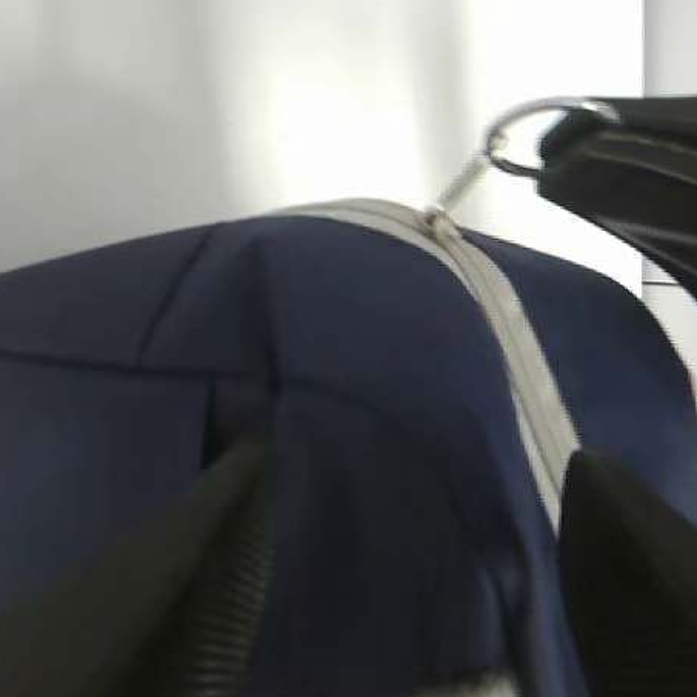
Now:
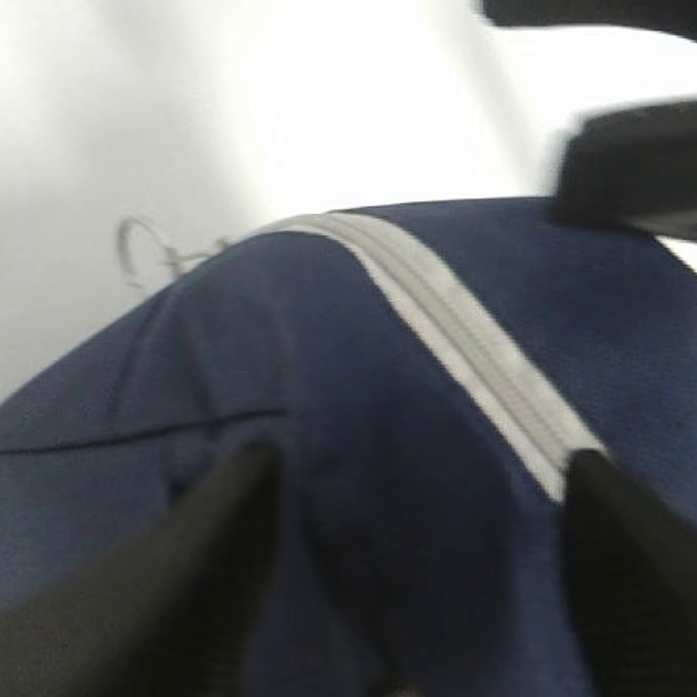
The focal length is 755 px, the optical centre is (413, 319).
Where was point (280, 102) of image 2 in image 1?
[252, 31]
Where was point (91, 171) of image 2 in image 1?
[50, 26]
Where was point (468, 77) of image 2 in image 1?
[421, 77]
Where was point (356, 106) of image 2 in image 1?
[318, 64]
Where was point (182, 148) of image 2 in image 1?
[147, 38]
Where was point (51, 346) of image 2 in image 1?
out of view
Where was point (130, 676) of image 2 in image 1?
on the gripper
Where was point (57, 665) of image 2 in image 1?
on the gripper
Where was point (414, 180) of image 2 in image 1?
[349, 154]
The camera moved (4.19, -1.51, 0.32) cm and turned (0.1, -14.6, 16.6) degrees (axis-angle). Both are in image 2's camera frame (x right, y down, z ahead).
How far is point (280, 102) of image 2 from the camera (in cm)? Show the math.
Match in image 1: (252, 31)
Lens distortion: small
With the camera's turn undone = (252, 31) rotated by (-0.1, 14.6, -16.6) degrees = (372, 71)
Shift in x = 372 - 280 = 92 px
Pixels from centre = 372 - 413 = -41 px
Depth = (focal length * move right - pixels from centre * move ahead) / shift = (755 * 4.19 - (-41) * 0.32) / 92 = (3163.45 - (-13.12)) / 92 = 3176.57 / 92 = 34.5 cm
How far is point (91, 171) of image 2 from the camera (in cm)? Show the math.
Match in image 1: (50, 26)
Lens distortion: small
With the camera's turn undone = (50, 26) rotated by (-0.1, 14.6, -16.6) degrees = (203, 134)
Shift in x = 203 - 91 = 112 px
Pixels from centre = 203 - 413 = -210 px
Depth = (focal length * move right - pixels from centre * move ahead) / shift = (755 * 4.19 - (-210) * 0.32) / 112 = (3163.45 - (-67.2)) / 112 = 3230.65 / 112 = 28.8 cm
